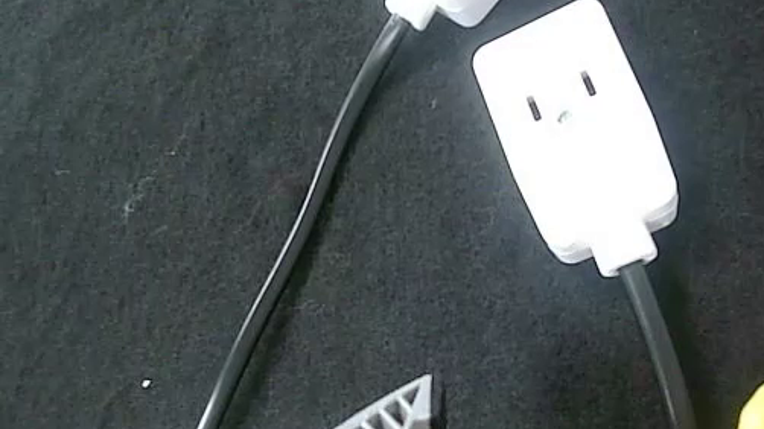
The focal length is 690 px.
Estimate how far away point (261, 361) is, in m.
0.178
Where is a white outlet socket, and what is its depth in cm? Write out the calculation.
Pixel: (577, 125)
Edge pixels: (530, 22), (632, 262)
Span in the image = √((632 - 530)² + (262 - 22)²) = 261 px
Physical span ≈ 5.7 cm
Distance from the camera = focal length · physical span / span in the image = 690 · 5.7 / 261 = 15.1 cm
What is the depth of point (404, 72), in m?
0.183
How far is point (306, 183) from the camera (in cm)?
18.5
